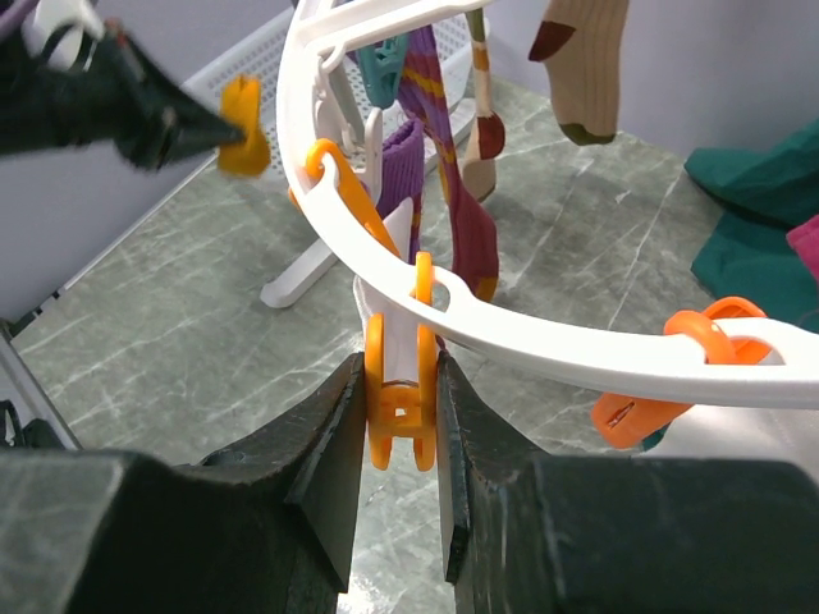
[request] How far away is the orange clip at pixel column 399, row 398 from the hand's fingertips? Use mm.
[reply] 16 millimeters
